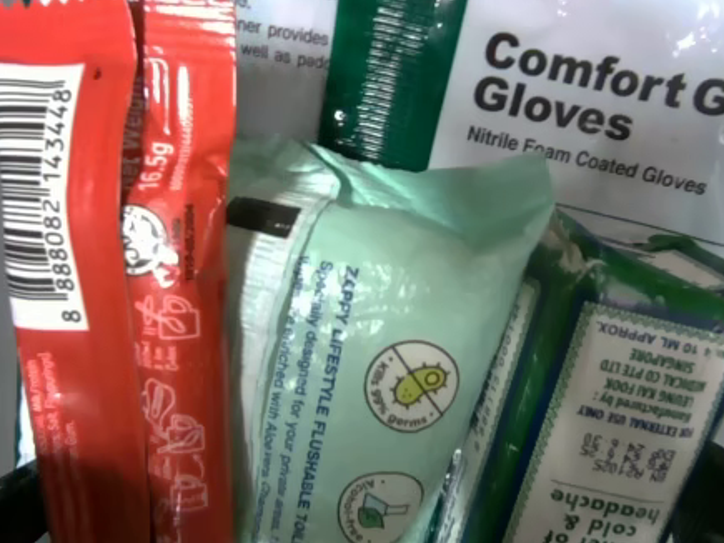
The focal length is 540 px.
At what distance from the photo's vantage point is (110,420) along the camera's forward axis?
0.234 ft

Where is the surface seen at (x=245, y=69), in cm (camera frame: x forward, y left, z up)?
(9.3, 2.0, 3.4)

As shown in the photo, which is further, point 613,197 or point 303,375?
point 613,197

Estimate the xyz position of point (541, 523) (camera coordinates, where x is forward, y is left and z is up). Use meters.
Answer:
(0.071, -0.024, -0.034)

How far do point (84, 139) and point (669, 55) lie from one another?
90 mm

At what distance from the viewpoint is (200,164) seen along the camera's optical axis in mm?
67

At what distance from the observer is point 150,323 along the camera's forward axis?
2.69 inches

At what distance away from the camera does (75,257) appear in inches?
2.66

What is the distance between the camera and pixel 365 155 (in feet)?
0.31

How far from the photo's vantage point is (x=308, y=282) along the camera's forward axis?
6.6 cm

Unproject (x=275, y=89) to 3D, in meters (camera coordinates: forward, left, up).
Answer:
(0.093, 0.015, 0.031)

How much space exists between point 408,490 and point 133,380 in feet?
0.13

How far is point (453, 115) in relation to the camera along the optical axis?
3.60 inches

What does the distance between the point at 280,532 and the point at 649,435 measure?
50 mm

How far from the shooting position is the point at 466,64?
9.0cm

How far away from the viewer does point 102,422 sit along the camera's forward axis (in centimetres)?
7.1

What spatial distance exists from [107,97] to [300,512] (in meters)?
0.06

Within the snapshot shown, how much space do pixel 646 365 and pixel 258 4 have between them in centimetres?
8.1

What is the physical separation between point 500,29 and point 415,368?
0.193ft

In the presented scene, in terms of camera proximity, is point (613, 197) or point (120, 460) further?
point (613, 197)
